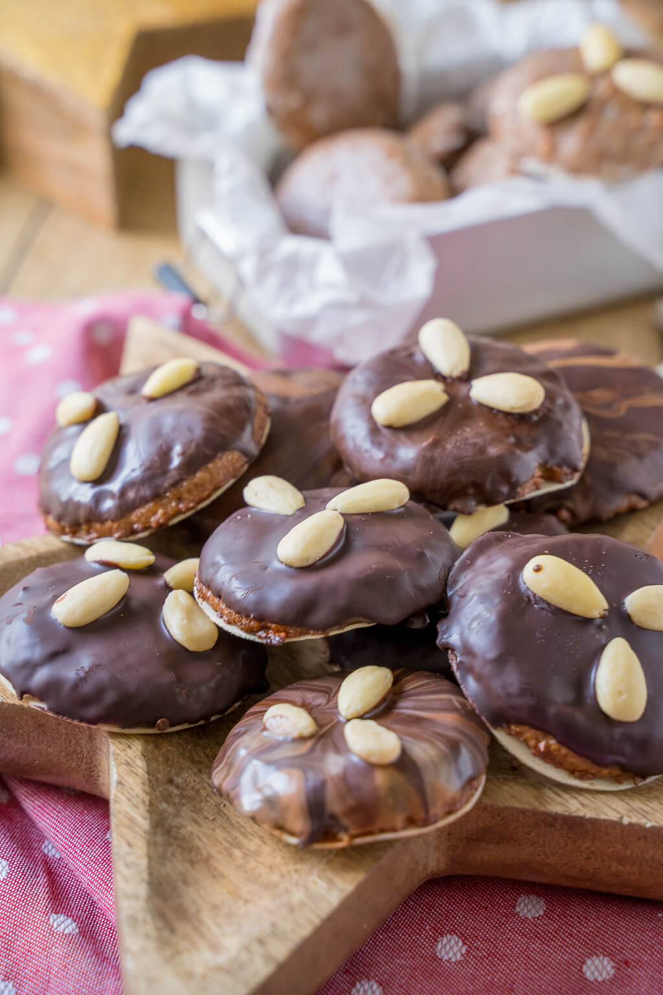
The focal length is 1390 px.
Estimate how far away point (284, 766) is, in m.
0.329
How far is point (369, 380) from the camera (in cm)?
40.9
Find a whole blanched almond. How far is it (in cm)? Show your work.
Position in the image: (564, 586)
Opposite edges: (526, 563), (605, 612)
Size in the image = sqrt((605 - 526)^2 + (612 - 563)^2) = 93 px
Actual size ≈ 2.3 cm
Depth = focal length * actual size / size in the image = 1390 * 2.3 / 93 = 34.4 cm
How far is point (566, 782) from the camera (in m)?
0.349
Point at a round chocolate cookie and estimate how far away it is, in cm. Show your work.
Position in the image: (355, 758)
Opposite edges: (212, 774), (486, 744)
Size in the image = sqrt((486 - 212)^2 + (774 - 744)^2) = 276 px
Actual size ≈ 6.6 cm
Depth = focal length * actual size / size in the image = 1390 * 6.6 / 276 = 33.2 cm
